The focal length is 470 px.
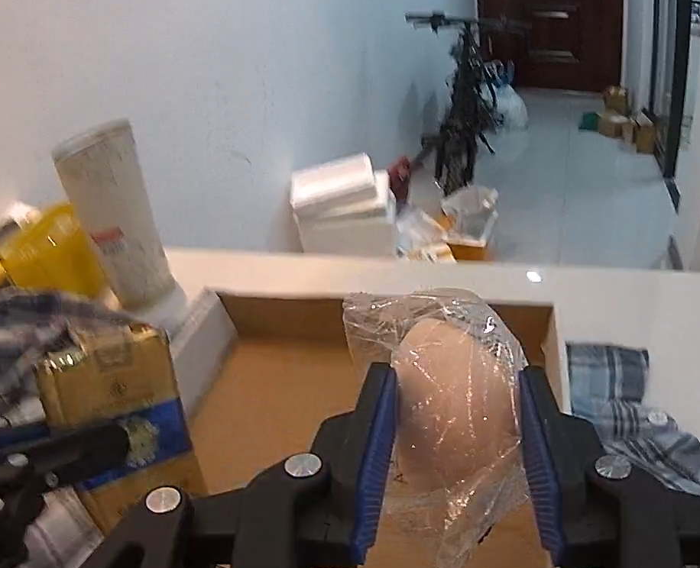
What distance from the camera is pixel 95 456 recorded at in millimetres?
143

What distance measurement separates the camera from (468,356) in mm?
127

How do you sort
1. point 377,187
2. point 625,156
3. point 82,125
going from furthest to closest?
point 625,156, point 377,187, point 82,125

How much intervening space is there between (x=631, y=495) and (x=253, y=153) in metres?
1.28

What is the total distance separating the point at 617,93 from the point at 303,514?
3285 millimetres

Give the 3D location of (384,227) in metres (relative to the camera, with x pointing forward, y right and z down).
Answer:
(1.369, 0.098, -0.164)

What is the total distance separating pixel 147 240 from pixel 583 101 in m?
3.61

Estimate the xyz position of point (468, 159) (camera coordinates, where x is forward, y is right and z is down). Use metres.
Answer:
(1.767, 0.460, -0.491)

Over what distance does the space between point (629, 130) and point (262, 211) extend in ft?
7.46

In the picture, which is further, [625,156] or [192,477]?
[625,156]

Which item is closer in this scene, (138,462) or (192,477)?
(138,462)

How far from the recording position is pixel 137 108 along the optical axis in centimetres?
86.2

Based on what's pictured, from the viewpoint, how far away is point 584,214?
181.6cm

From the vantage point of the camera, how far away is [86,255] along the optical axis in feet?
1.44

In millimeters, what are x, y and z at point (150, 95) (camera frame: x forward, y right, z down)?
(886, -444, -384)

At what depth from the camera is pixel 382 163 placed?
203.9 cm

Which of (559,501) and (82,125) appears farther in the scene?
(82,125)

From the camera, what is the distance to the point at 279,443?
0.881 ft

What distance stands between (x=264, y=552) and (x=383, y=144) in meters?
2.07

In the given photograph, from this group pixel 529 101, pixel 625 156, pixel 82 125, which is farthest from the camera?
pixel 529 101

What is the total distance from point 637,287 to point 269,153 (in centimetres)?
114.8

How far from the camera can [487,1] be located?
3.17m

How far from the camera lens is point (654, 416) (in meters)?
0.23
